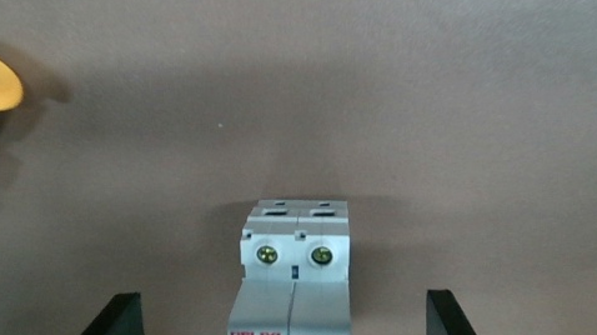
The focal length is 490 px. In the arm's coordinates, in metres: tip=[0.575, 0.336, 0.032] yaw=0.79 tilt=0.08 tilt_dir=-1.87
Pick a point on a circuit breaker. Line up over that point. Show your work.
Circuit breaker: at (295, 316)
Where the gripper would land: (284, 300)
Gap right in the image ≈ 0.006 m
Gap up in the image ≈ 0.006 m, after correcting for the viewing angle (in raw pixels, the point is below the landing spot)
Image right, in the arm's axes = (cos(yaw), sin(yaw)) = (cos(0.79), sin(0.79)) = (0.704, 0.710)
Image up, in the arm's axes = (-sin(yaw), cos(yaw)) = (-0.710, 0.704)
Move = gap right × image right + gap up × image up = 0.006 × (0.704, 0.710) + 0.006 × (-0.710, 0.704) = (0.000, 0.008) m
Goal = tip + move = (0.575, 0.336) + (0.000, 0.008) = (0.575, 0.344) m
Length of the move = √(0.000² + 0.008²) = 0.008 m
Already lined up (within 0.02 m)? 0.008 < 0.02, so yes
